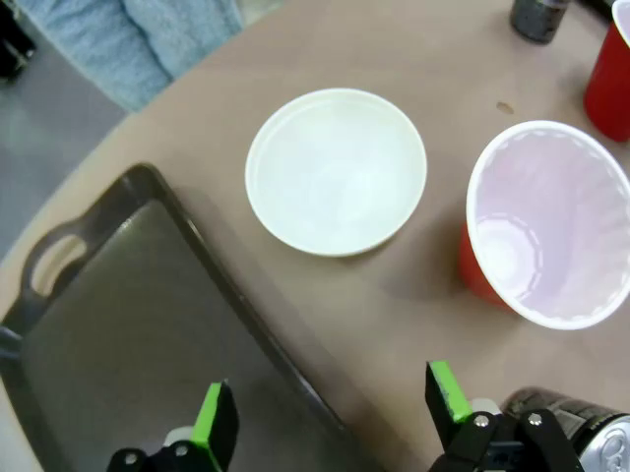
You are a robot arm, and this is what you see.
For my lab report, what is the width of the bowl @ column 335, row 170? About 0.118 m
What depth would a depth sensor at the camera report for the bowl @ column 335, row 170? About 0.252 m
